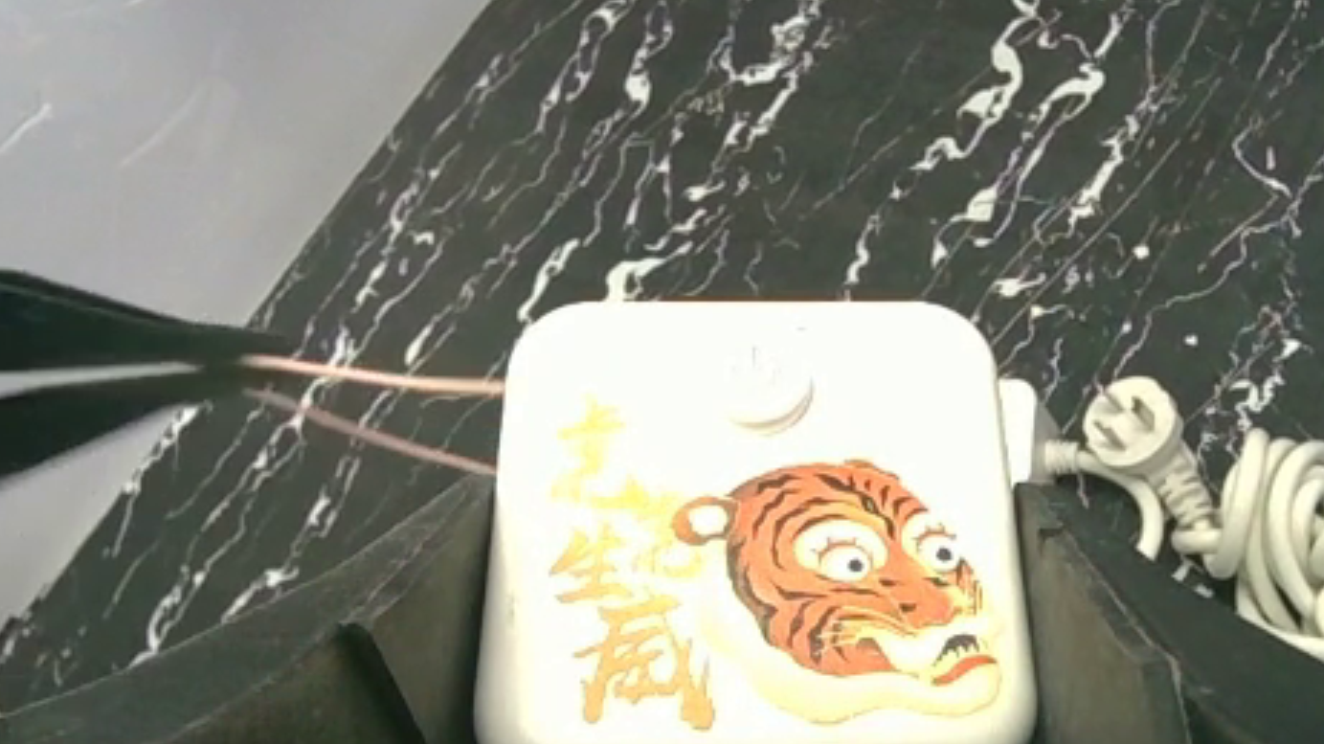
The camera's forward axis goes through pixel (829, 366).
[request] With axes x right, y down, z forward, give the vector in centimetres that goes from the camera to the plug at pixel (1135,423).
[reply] (10.6, 2.0, 43.1)
